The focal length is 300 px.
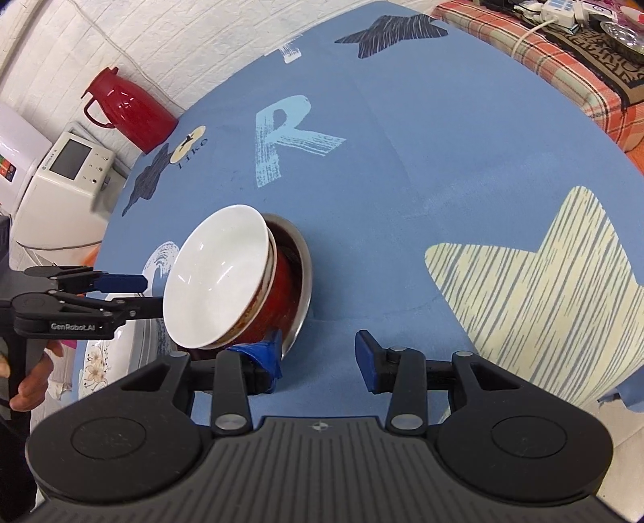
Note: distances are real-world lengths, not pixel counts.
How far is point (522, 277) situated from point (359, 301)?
12.0 cm

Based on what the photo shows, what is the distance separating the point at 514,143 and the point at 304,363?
0.26 m

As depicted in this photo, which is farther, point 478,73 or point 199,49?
point 199,49

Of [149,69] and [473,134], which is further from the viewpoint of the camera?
[149,69]

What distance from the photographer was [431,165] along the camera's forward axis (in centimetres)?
24.2

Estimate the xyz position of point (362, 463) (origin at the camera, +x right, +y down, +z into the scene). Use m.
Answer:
(0.008, 0.037, 0.045)

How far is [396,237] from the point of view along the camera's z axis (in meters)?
0.23

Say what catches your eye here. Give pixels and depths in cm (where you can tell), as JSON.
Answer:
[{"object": "red thermos", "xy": [128, 109], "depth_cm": 61.4}, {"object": "blue tablecloth", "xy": [402, 181], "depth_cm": 25.0}, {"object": "white appliance", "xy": [65, 186]}]

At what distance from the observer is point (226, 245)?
214 mm

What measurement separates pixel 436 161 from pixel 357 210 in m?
0.09

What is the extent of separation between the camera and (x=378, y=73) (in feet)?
1.16

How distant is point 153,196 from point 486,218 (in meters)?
0.57

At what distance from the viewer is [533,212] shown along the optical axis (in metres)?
0.18

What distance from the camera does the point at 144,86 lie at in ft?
2.17

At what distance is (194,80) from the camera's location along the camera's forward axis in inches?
27.41

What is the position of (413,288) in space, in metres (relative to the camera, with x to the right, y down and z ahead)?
(0.064, 0.019, 0.203)

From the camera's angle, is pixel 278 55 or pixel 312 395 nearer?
pixel 312 395

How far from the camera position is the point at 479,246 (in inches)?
7.56
